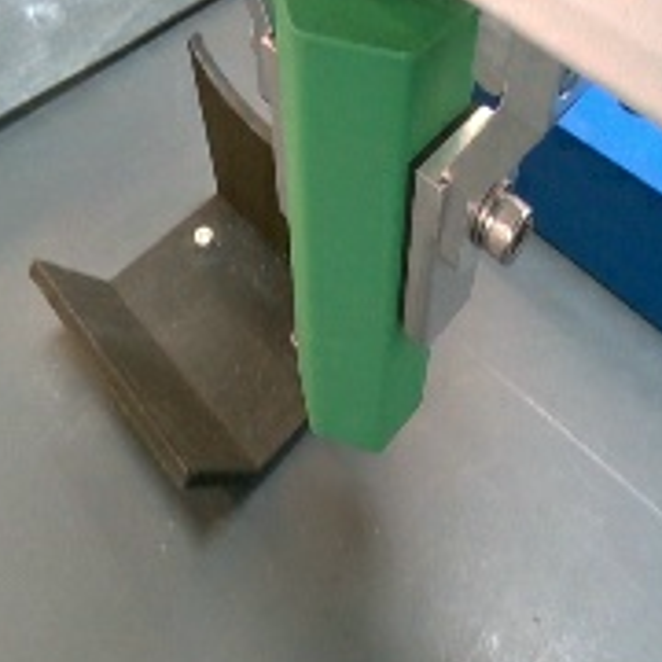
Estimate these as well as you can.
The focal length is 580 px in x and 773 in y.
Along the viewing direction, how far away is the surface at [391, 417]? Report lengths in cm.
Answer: 16.4
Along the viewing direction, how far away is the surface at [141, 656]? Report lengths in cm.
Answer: 20.2
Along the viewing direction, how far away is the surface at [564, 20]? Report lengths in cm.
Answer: 6.9
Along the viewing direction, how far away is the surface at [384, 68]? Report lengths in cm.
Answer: 10.0
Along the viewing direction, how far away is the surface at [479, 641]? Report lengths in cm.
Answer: 19.6
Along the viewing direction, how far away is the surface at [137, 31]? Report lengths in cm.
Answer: 41.0
